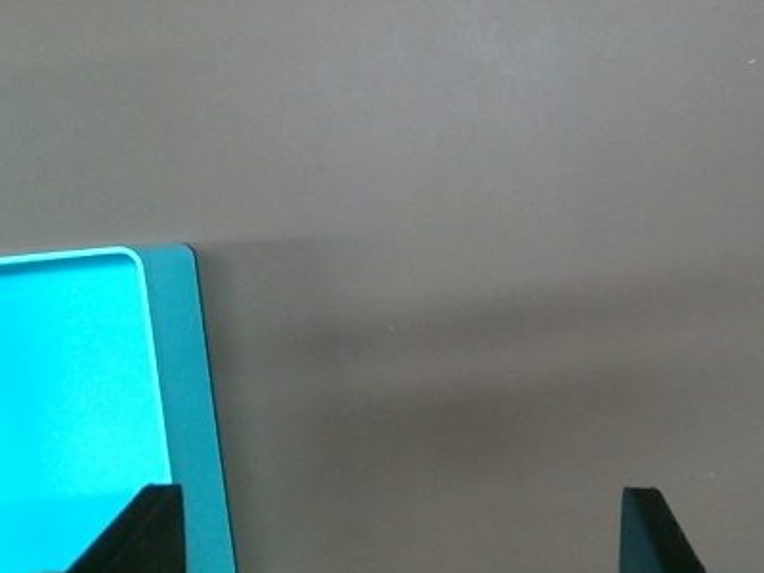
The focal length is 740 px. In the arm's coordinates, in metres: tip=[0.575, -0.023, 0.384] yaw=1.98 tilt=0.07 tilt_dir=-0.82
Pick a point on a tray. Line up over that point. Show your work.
Tray: pixel (190, 386)
Going straight down, the gripper lands at: (476, 244)
Gap right in the picture ~ -0.203 m
Gap up in the picture ~ -0.094 m
Picture right, in the arm's axes = (cos(yaw), sin(yaw)) = (cos(1.98), sin(1.98)) = (-0.398, 0.917)
Picture up, in the arm's axes = (-sin(yaw), cos(yaw)) = (-0.917, -0.398)
Move = gap right * picture right + gap up * picture up = -0.203 * (-0.398, 0.917) + (-0.094) * (-0.917, -0.398) = (0.167, -0.149) m
New position = tip + move = (0.575, -0.023) + (0.167, -0.149) = (0.742, -0.172) m
Length of the move = sqrt(0.167**2 + (-0.149)**2) = 0.224 m
Lined up before the move (within 0.02 m)? 0.224 >= 0.02, so no
